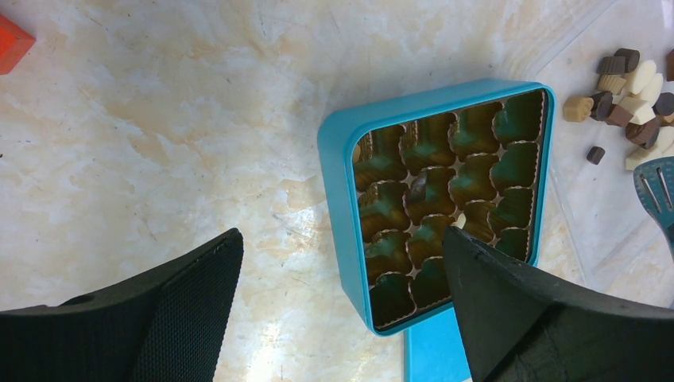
### Taking x as the pixel column, increasing rightward, which object would argmax over x return: the orange-red block at [17, 41] or the chocolate at [630, 55]?
the chocolate

### If the two were slid sideways, each keeping its distance from the camera, until they overlapped in the picture, which of the chocolate at [630, 55] or the orange-red block at [17, 41] would be on top?
the orange-red block

### Which side of the chocolate at [630, 55] would I tap, left or right as seen in the image, to move it farther from the orange-red block at [17, 41]?
left

